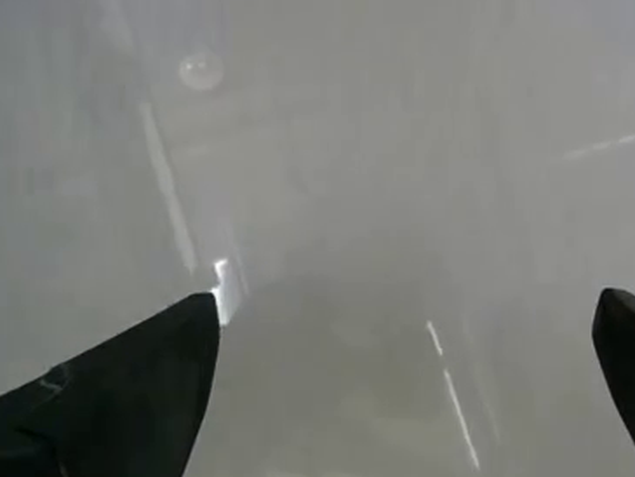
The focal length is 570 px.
Query: How far off is the spot at 303,463 from the spot at 305,373, in centimeters?
Result: 3.3 centimetres
Query: How far off is the spot at 153,462 from the spot at 119,58, in centimeters?
Result: 18.5 centimetres
Query: How far off is the spot at 68,338 from the spot at 533,9, in centimeters?
Result: 23.2 centimetres
Query: At what distance from the camera does the spot at 505,307 appear, in centimeters?
Result: 22.6 centimetres
Query: Looking at this photo, what's the depth of the spot at 533,9, in centimeters?
Result: 24.0 centimetres
Query: Tell me: the spot at 153,462 or the spot at 303,463, which is nearer the camera?
Result: The spot at 153,462
Query: Tell me the distance from the viewpoint to the spot at 119,58. I need it in centimeters.
Result: 22.7 centimetres
Query: What is the distance between the camera and the spot at 305,373, in centimeters?
Result: 22.0 centimetres
